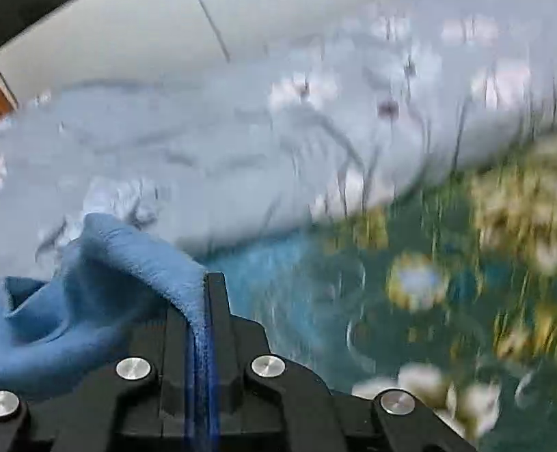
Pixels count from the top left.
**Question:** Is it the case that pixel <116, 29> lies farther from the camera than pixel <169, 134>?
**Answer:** Yes.

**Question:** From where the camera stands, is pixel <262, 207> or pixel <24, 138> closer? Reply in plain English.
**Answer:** Closer: pixel <262, 207>

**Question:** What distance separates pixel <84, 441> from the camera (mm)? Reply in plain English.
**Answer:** It's roughly 60 mm from the lens.

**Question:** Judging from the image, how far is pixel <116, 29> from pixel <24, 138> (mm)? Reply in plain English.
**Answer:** 801 mm

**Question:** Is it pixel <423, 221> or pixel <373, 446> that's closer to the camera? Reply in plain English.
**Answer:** Pixel <373, 446> is closest.

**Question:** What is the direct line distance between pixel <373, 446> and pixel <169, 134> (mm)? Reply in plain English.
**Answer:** approx 1142 mm

